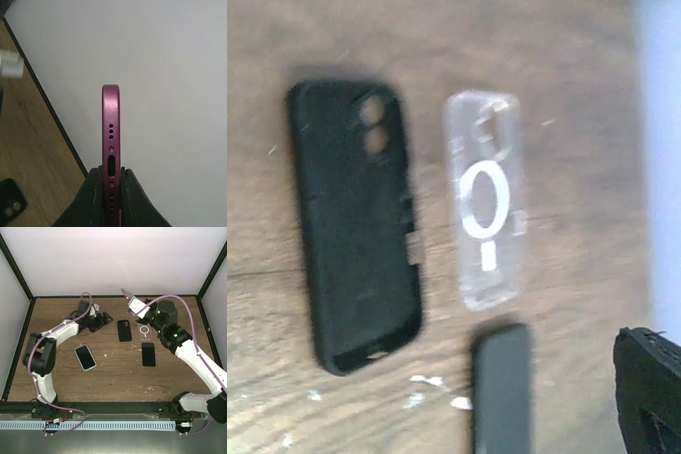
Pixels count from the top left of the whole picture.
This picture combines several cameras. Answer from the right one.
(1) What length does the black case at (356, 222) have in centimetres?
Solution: Approximately 15 centimeters
